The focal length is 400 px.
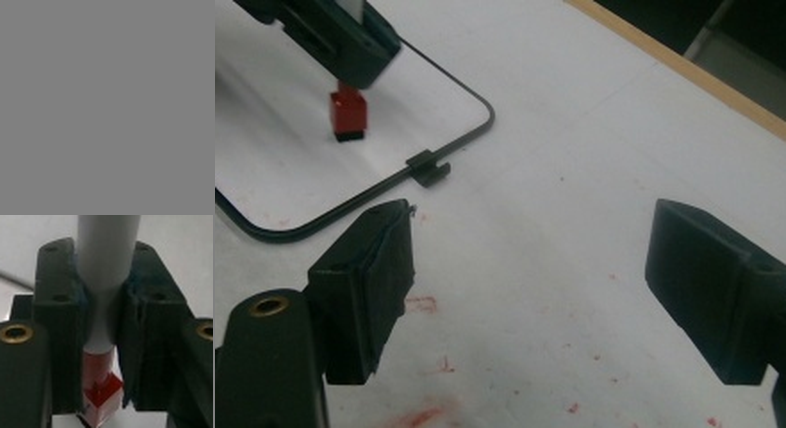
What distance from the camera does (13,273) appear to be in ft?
0.548

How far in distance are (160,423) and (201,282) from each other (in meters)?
0.069

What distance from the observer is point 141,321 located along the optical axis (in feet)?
0.278

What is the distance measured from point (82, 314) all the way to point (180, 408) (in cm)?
2.8

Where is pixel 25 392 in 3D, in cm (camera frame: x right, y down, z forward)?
(-1.3, 1.1, 6.2)

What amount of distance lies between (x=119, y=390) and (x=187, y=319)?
0.039 meters

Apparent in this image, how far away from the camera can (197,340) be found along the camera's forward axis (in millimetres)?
76

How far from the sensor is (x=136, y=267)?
3.84 inches

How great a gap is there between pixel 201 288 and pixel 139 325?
0.319ft

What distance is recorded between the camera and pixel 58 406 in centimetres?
8.8

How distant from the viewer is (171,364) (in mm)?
85

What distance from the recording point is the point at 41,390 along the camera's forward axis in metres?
0.063

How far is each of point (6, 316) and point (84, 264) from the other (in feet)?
0.241

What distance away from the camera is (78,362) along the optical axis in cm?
8.5

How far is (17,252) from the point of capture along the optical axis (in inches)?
6.82

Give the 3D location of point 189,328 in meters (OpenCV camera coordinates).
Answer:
(0.016, 0.001, 0.079)

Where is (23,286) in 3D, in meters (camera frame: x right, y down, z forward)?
(-0.035, -0.015, 0.163)
